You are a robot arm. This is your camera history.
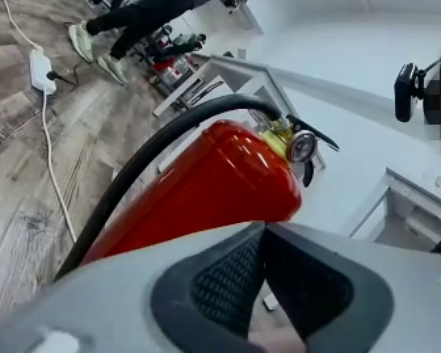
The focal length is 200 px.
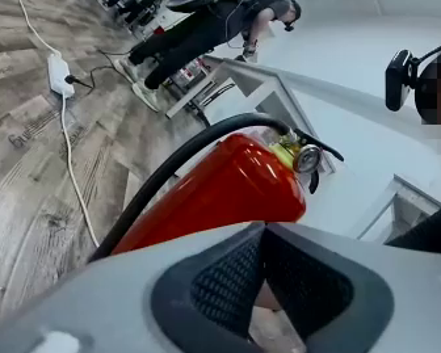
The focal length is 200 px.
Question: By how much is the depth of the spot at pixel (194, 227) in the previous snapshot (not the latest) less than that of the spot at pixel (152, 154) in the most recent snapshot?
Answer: 80.0 centimetres.

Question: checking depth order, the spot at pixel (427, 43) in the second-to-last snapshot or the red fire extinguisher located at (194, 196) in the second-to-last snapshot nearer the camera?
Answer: The red fire extinguisher located at (194, 196) in the second-to-last snapshot.

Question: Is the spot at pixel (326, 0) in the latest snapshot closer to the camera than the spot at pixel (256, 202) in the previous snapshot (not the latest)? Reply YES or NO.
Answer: NO.

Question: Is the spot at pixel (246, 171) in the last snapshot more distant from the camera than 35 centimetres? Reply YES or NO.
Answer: NO.

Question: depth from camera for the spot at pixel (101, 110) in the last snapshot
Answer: Around 80.4 centimetres.

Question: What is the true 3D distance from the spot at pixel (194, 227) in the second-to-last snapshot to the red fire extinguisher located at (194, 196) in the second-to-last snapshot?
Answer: Around 2.8 centimetres.

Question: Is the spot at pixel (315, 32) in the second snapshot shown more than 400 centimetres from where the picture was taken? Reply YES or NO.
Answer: NO.

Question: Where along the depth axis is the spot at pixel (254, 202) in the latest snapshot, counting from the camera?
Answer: Around 19.5 centimetres.

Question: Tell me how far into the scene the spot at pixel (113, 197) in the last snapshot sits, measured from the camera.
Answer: Around 56.7 centimetres.

